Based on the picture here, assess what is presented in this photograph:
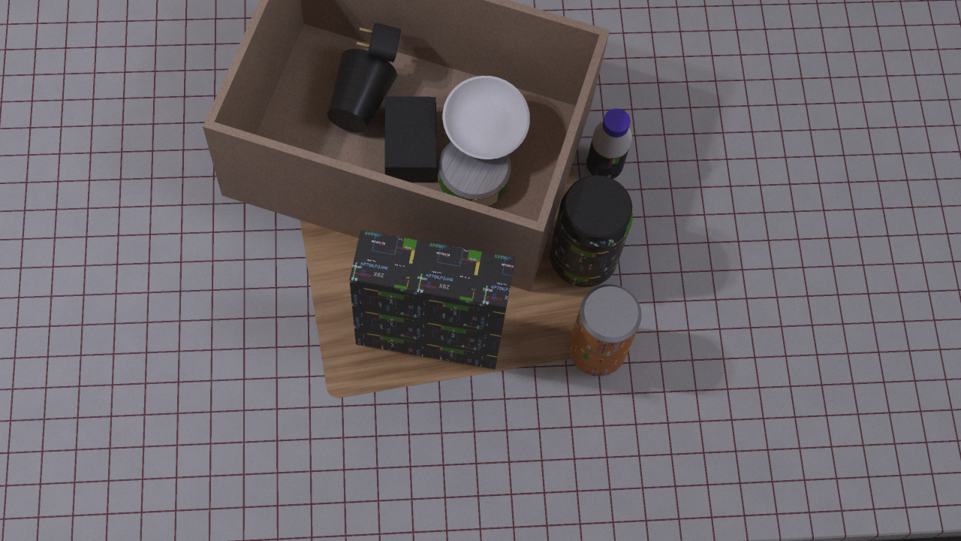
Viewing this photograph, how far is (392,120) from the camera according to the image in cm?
167.0

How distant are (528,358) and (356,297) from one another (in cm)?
24.1

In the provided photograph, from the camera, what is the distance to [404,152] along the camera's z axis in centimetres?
165.4

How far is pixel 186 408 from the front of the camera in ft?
5.15

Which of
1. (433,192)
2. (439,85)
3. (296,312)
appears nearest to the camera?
(433,192)

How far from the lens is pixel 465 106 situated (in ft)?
5.49

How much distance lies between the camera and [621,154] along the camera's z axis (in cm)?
162.9

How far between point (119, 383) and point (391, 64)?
1.662 feet

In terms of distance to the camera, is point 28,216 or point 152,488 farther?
point 28,216

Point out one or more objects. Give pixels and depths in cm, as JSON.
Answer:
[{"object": "can", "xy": [473, 176], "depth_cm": 165.3}, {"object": "bowl", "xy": [486, 117], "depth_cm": 167.4}]

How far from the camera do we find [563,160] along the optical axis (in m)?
1.52

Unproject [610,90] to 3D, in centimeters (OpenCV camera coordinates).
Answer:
(16.0, -22.2, 175.0)

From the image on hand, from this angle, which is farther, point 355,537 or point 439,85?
point 439,85

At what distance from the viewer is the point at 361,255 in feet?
4.72

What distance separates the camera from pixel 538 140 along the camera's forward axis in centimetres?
171.5

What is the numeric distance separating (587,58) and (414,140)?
22.2 centimetres

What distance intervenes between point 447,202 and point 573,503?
0.36 metres

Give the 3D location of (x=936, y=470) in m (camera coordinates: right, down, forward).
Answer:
(0.509, 0.223, 1.584)
